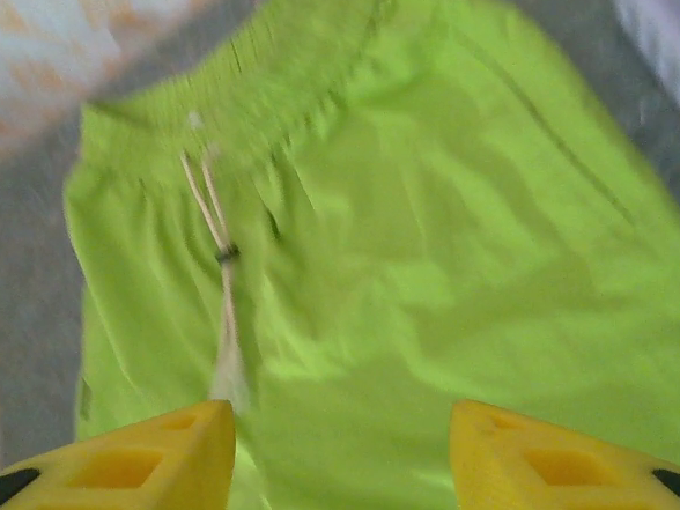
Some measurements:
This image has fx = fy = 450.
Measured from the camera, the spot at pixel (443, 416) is 10.3in away.
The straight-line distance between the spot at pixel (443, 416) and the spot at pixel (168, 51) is 15.1in.
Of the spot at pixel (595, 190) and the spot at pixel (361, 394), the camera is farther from the spot at pixel (361, 394).
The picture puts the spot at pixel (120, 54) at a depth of 17.7in.
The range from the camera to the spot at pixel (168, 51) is 16.1in.
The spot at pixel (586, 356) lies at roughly 8.7in from the camera.
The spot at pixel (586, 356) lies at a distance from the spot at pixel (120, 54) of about 18.9in.
